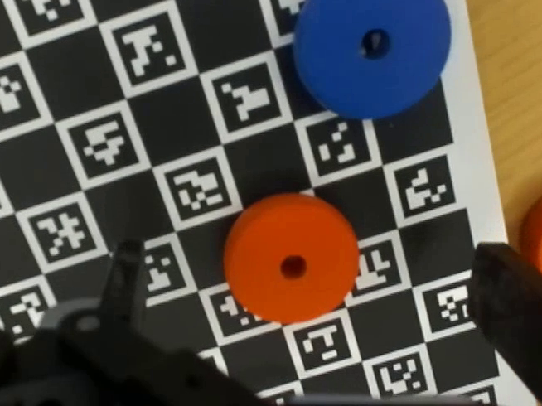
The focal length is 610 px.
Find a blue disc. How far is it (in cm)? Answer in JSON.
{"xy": [371, 44], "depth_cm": 15.5}
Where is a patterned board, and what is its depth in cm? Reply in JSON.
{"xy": [11, 99], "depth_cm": 15.7}
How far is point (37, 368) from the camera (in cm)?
11.0
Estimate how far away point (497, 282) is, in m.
0.146
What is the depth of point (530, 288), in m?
0.131
